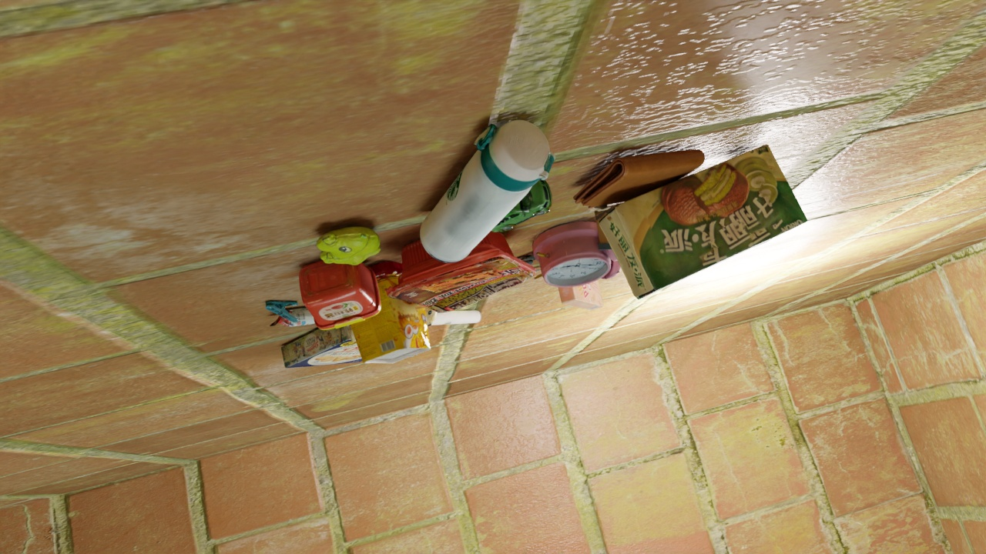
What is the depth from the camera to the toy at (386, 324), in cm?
115.7
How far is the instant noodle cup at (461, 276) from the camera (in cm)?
94.2
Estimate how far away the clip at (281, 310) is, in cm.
102.4
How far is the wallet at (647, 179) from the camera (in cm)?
86.1
